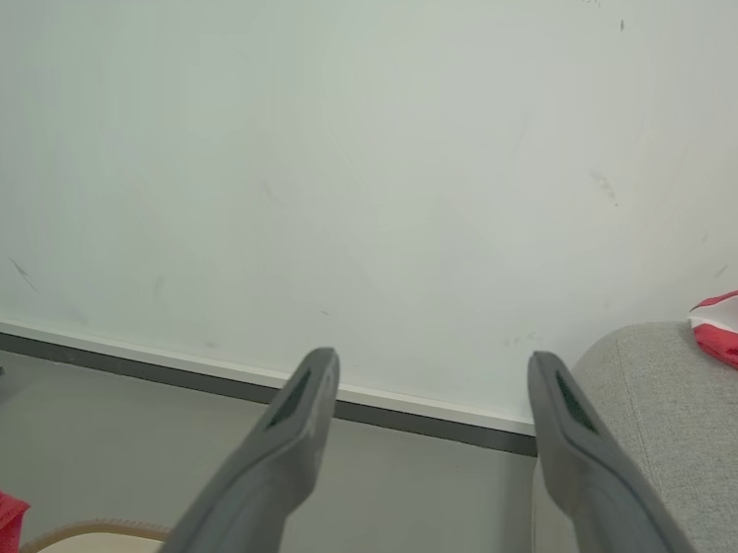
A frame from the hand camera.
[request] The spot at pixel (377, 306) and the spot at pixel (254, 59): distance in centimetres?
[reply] Roughly 34.1 cm
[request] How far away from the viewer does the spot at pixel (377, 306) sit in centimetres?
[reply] Roughly 70.0 cm
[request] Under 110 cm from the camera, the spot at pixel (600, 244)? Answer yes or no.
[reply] Yes
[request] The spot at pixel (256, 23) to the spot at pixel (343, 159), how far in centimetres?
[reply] Roughly 17.5 cm
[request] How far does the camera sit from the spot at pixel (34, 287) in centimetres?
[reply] Roughly 89.5 cm
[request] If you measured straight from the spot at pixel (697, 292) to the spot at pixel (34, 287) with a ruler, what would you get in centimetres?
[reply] Roughly 103.9 cm
